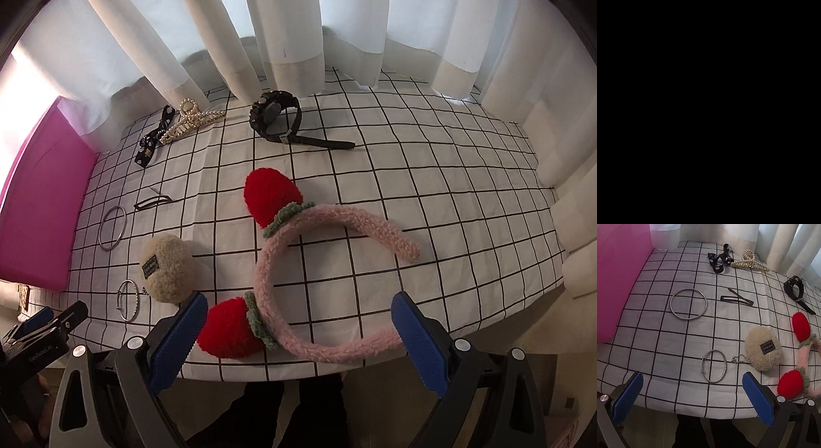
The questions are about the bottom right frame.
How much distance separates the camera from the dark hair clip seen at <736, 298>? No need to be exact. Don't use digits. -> twenty-four centimetres
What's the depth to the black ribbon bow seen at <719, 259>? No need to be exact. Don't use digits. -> twenty-eight centimetres
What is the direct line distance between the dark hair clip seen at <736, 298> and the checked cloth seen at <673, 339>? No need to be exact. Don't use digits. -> fifteen centimetres
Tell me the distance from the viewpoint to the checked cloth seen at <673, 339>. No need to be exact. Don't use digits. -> twenty centimetres
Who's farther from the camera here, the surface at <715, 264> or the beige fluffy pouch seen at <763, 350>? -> the surface at <715, 264>
